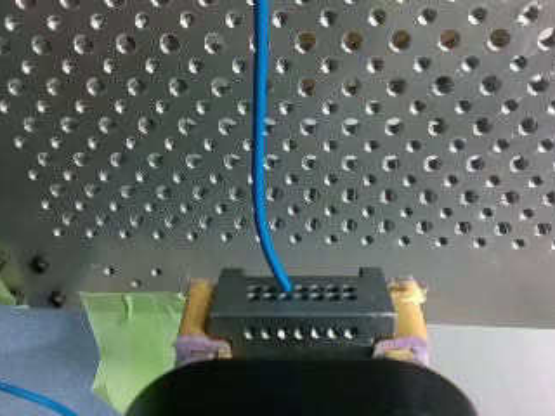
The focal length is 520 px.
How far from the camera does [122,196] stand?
0.950ft

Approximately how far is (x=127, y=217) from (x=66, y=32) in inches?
4.07

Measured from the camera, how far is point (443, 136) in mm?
244

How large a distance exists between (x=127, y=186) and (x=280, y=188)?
8.4 centimetres

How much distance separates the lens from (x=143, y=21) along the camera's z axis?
230 mm

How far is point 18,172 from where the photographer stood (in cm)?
28.8

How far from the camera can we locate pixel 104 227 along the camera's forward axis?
1.000 ft

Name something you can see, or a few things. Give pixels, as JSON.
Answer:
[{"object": "connector", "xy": [300, 302]}]

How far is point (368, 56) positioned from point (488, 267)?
0.14m

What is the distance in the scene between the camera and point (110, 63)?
247 millimetres

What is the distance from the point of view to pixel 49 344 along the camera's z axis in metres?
0.41

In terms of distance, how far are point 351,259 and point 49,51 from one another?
0.18m

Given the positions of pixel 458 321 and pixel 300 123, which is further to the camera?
pixel 458 321

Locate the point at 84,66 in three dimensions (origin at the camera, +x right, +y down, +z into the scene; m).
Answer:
(-0.089, -0.065, 0.246)

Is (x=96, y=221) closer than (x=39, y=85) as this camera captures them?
No

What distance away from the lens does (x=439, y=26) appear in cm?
21.5

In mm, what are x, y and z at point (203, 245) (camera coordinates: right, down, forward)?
(-43, 22, 304)

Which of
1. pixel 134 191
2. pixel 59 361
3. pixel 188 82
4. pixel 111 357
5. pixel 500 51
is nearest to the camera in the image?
pixel 500 51
